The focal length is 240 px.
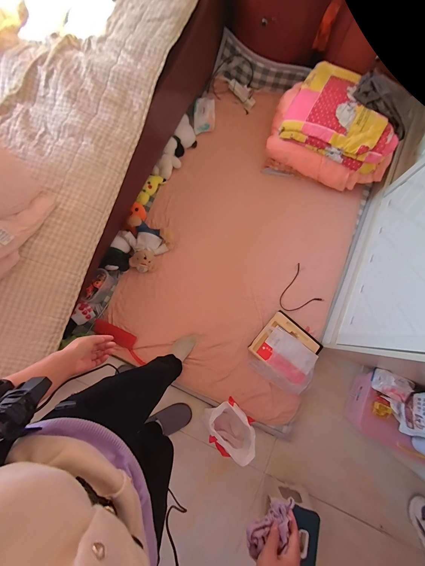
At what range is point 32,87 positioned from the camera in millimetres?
1035

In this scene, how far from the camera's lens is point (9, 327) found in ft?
2.883

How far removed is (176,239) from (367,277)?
3.309 ft

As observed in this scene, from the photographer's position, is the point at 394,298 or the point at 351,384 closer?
the point at 394,298

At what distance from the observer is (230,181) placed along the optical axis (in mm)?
1502

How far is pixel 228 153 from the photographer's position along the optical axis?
5.015ft

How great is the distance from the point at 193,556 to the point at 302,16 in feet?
8.548

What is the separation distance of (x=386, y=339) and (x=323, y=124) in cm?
100.8

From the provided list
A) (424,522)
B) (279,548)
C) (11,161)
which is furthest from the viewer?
(424,522)

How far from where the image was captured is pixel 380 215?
125.1cm

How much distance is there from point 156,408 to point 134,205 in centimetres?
109.4

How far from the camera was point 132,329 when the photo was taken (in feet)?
4.413

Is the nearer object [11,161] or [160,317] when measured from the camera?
[11,161]

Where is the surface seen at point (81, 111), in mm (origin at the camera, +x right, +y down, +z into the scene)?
(-545, -714, 1014)

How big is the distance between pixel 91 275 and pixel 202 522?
4.194ft

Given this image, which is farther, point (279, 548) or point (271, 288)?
point (271, 288)

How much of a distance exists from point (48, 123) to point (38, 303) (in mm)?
731

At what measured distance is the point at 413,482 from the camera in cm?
109.9

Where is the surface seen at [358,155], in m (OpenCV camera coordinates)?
(0.704, -0.617, 1.178)

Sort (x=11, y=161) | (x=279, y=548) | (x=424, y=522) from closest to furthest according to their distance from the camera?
(x=279, y=548) < (x=11, y=161) < (x=424, y=522)

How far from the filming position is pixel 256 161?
59.42 inches

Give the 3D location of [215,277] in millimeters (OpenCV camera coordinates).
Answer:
(16, -32, 1423)

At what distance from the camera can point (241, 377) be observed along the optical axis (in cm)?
124.1
